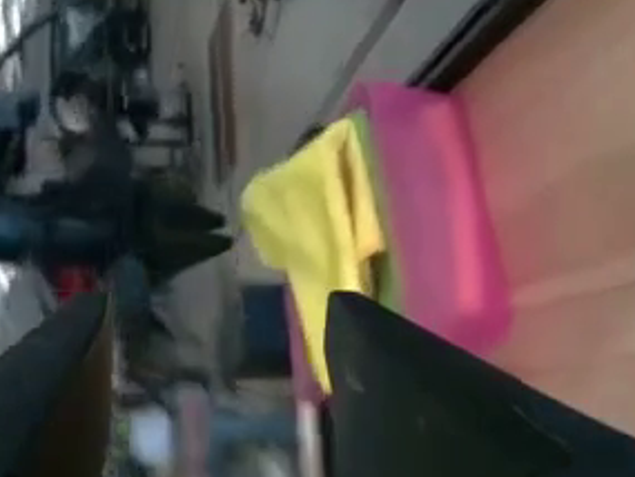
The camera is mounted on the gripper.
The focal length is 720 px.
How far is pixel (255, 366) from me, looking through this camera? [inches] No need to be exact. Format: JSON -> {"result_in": 84}
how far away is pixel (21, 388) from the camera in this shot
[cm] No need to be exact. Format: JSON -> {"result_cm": 7}
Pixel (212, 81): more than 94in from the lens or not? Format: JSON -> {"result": true}
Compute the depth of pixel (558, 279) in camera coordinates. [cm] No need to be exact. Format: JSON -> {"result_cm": 42}
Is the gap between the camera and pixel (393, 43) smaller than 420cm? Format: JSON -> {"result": true}
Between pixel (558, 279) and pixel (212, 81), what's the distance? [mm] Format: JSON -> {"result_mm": 4388}
